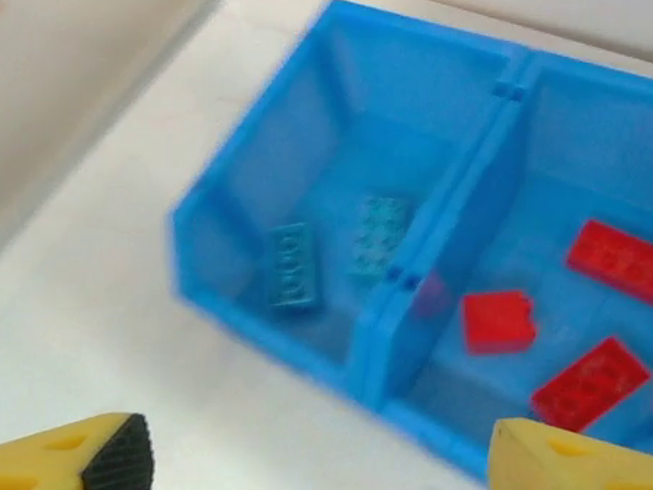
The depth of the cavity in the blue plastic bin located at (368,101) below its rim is 0.107 m.
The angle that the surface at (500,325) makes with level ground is 1 deg.
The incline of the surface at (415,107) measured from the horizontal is 88 deg.
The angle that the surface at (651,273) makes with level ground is 6 deg.
